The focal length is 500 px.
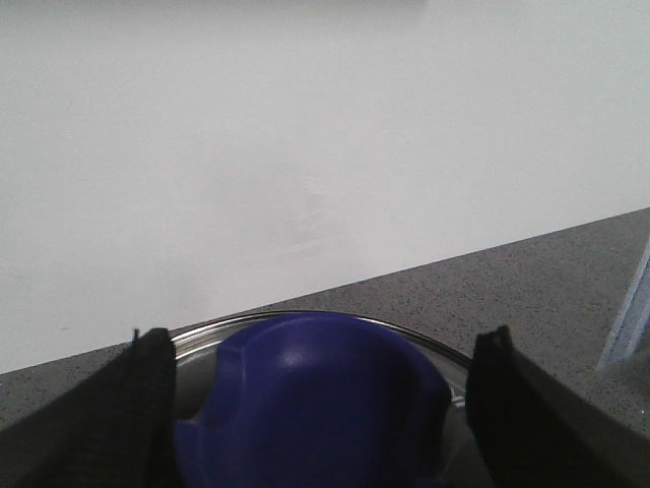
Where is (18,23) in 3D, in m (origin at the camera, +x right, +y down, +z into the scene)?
(-0.166, -0.108, 0.273)

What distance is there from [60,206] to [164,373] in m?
0.261

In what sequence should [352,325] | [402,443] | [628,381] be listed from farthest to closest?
1. [628,381]
2. [352,325]
3. [402,443]

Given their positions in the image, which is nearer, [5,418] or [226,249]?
[5,418]

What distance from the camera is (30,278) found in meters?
0.336

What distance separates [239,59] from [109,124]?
93 mm

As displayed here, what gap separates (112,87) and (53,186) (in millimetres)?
72

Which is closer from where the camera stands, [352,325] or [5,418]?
[352,325]

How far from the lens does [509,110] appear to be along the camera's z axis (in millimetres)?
459

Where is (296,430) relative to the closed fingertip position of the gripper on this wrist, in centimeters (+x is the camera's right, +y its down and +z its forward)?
(-0.6, 1.4, -0.1)

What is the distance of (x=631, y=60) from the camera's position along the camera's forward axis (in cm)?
50.2

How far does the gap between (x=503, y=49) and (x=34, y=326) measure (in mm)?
424

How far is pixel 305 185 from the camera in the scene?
0.402m

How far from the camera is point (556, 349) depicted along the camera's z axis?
401mm

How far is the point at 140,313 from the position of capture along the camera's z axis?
38.7 centimetres

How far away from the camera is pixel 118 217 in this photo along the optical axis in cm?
34.5

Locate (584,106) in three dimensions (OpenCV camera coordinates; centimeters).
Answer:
(25.6, -11.6, 49.9)

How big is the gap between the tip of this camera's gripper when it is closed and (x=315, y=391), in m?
0.010

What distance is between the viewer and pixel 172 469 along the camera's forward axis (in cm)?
9.7

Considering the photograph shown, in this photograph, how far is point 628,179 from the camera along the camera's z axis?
0.584 meters

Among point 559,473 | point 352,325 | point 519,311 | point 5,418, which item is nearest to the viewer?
point 559,473

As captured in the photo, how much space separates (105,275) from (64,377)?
0.076 m

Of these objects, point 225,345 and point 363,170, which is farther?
point 363,170

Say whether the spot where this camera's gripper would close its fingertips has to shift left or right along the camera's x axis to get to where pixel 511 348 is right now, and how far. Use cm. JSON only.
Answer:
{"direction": "right", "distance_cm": 4.0}

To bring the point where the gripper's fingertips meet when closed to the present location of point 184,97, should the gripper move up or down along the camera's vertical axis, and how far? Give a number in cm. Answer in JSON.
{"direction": "up", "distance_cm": 11.6}

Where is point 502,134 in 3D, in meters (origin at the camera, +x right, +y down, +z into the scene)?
(0.164, -0.083, 0.467)

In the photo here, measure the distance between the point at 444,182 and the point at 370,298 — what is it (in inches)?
5.01
